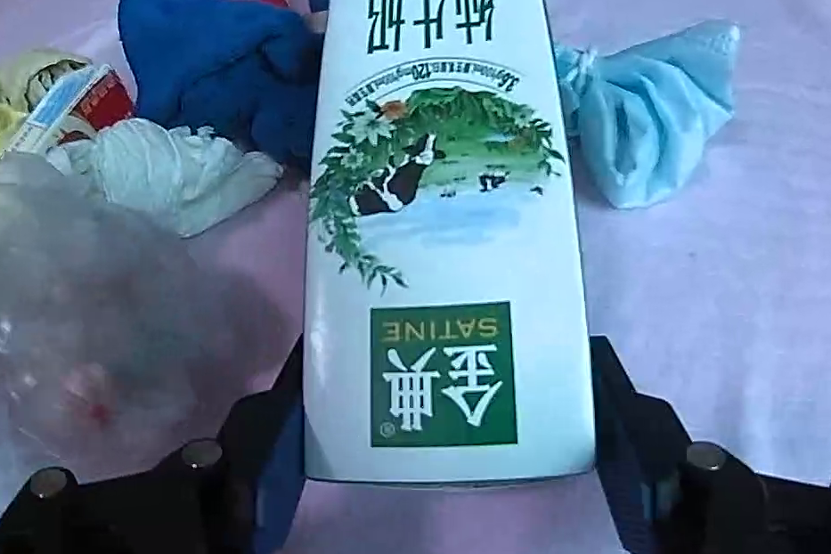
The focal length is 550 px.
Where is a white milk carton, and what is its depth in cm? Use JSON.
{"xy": [446, 329], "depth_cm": 9.5}
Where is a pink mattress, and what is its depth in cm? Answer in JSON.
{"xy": [788, 301], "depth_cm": 13.3}
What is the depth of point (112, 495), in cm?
6.3
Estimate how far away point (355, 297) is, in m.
0.099
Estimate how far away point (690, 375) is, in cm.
12.4
